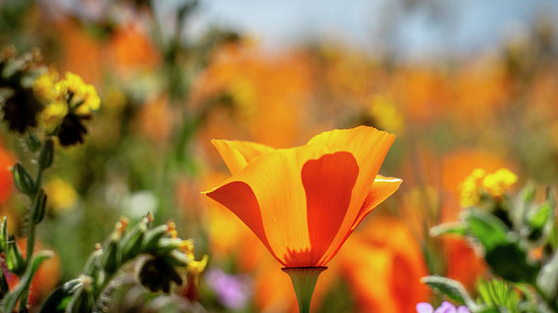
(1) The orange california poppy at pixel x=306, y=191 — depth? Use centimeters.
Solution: 21.5
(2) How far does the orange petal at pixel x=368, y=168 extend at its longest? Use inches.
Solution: 1.4
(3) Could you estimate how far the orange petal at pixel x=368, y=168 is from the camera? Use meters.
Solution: 0.214
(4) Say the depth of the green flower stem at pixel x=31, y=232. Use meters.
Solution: 0.221
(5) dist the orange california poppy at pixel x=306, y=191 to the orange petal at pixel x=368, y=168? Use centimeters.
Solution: 1.7
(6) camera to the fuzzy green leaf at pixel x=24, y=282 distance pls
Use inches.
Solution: 8.4
